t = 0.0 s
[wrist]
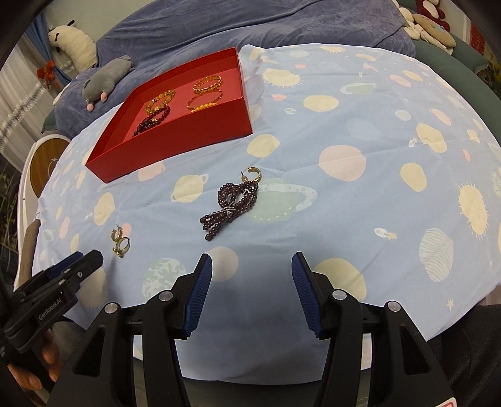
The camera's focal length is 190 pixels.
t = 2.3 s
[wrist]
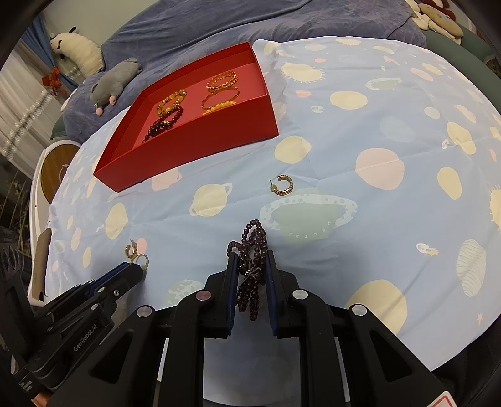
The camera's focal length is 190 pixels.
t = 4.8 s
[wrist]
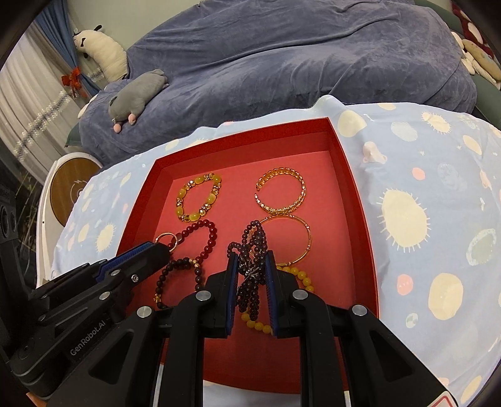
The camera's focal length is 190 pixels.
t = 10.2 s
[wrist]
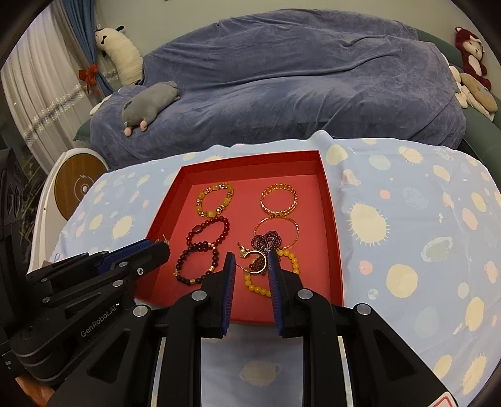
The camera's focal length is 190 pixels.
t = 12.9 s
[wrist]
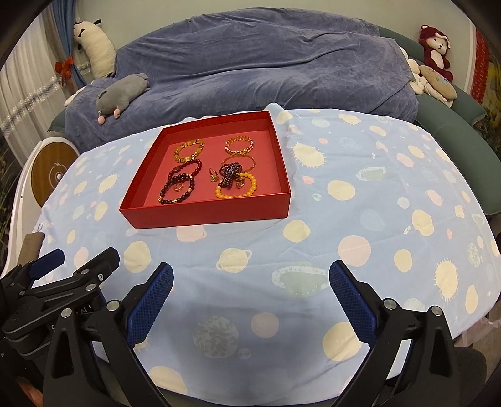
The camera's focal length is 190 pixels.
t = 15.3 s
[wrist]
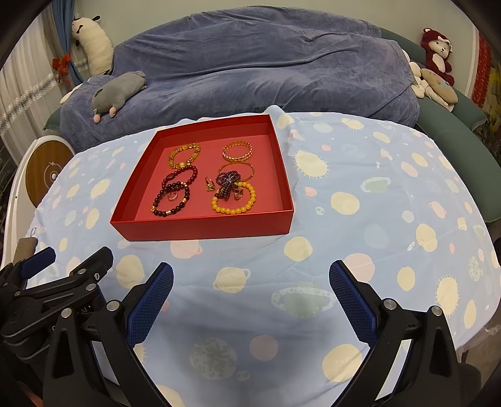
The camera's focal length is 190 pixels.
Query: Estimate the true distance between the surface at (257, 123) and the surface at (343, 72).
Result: 90.0 centimeters
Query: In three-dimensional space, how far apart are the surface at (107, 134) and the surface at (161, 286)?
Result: 115.9 centimeters
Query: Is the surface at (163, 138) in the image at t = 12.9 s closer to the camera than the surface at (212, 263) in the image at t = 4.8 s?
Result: Nope
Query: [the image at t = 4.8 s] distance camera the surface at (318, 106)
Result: 27.0 centimeters
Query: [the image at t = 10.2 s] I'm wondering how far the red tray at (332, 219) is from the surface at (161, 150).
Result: 96.2 centimeters
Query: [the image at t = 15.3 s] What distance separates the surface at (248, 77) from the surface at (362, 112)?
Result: 59.9 centimeters
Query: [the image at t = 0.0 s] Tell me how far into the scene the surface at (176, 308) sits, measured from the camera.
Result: 7.2 centimeters
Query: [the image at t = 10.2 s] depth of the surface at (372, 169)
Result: 29.3 centimeters
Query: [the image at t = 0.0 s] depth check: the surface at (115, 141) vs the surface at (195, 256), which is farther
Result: The surface at (115, 141)
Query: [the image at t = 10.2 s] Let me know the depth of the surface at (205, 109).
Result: 82.5 centimeters
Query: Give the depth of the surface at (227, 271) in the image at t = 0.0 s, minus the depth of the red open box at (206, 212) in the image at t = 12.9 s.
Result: -10.1 centimeters
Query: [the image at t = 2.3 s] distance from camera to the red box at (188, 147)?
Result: 18.3 centimeters
